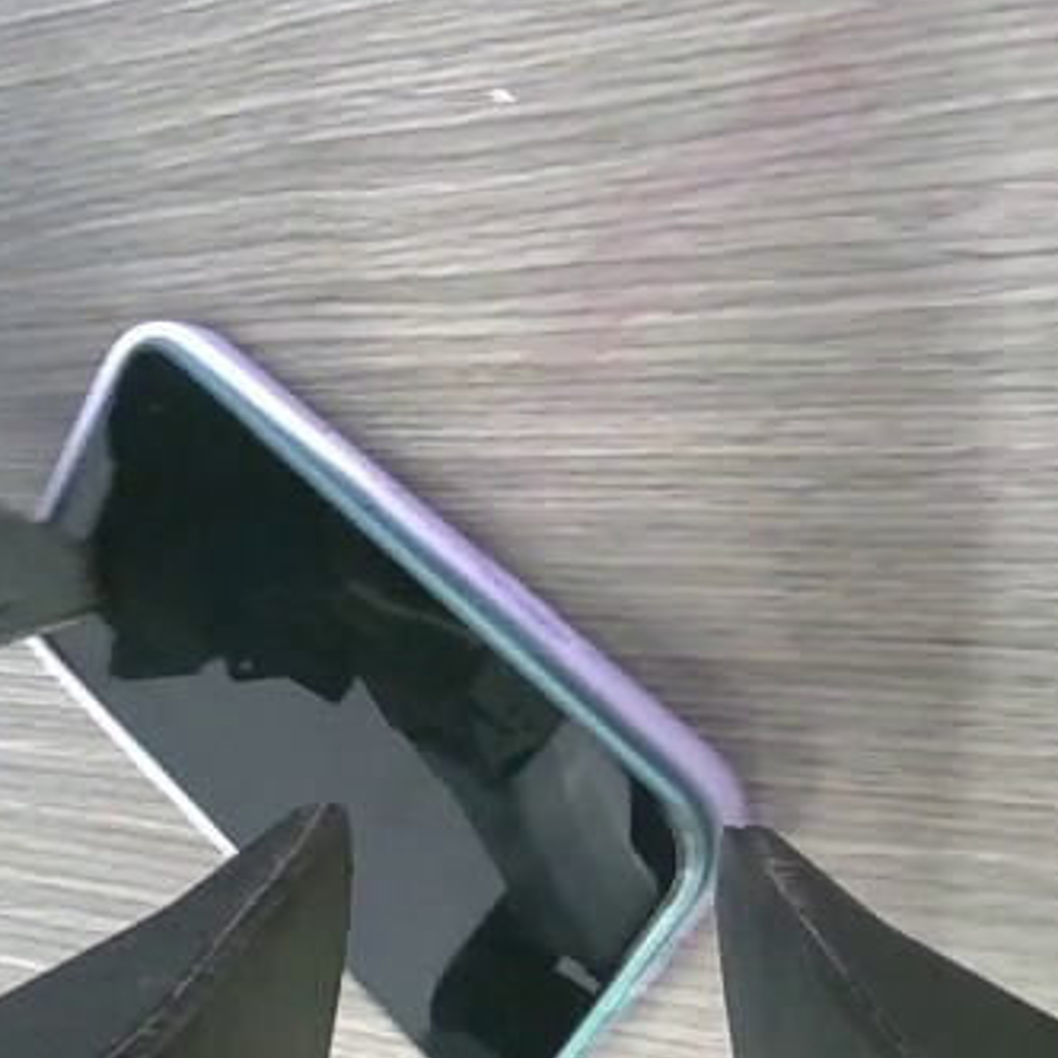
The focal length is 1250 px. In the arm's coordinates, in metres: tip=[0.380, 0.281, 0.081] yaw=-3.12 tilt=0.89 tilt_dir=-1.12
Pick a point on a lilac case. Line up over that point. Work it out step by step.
Lilac case: at (654, 747)
Where the gripper would land: (667, 797)
Gap right in the picture ≈ -0.004 m
Gap up in the picture ≈ 0.007 m
Picture right, in the arm's axes = (cos(yaw), sin(yaw)) = (cos(-3.12), sin(-3.12)) = (-1.000, -0.022)
Picture up, in the arm's axes = (-sin(yaw), cos(yaw)) = (0.022, -1.000)
Move = gap right × picture right + gap up × picture up = -0.004 × (-1.000, -0.022) + 0.007 × (0.022, -1.000) = (0.004, -0.007) m
Target = tip + move = (0.380, 0.281) + (0.004, -0.007) = (0.384, 0.274) m
Distance to move = √(0.004² + (-0.007)²) = 0.008 m
Lined up before the move (within 0.02 m)? 0.008 < 0.02, so yes
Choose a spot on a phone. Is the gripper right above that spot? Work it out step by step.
Phone: at (301, 638)
Where the gripper would land: (667, 797)
Gap right in the picture ≈ -0.070 m
Gap up in the picture ≈ 0.023 m
Picture right, in the arm's axes = (cos(yaw), sin(yaw)) = (cos(-3.12), sin(-3.12)) = (-1.000, -0.022)
Picture up, in the arm's axes = (-sin(yaw), cos(yaw)) = (0.022, -1.000)
Move = gap right × picture right + gap up × picture up = -0.070 × (-1.000, -0.022) + 0.023 × (0.022, -1.000) = (0.071, -0.021) m
Target = tip + move = (0.380, 0.281) + (0.071, -0.021) = (0.451, 0.260) m
Distance to move = √(0.071² + (-0.021)²) = 0.074 m
Lined up (within 0.02 m)? 0.074 ≥ 0.02, so no
